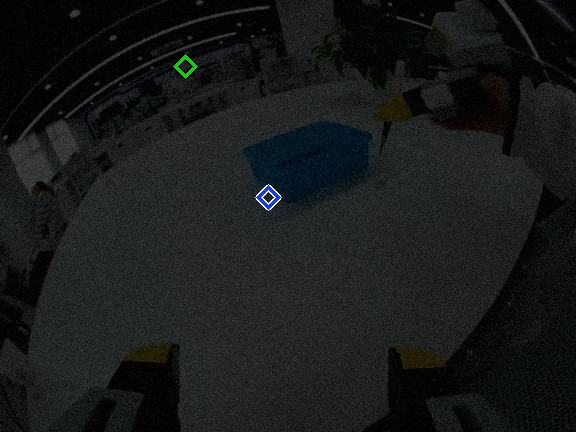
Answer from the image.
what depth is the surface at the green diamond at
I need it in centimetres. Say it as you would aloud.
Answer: Four hundred four centimetres
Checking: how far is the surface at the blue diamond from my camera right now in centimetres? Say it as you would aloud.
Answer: Thirty-two centimetres
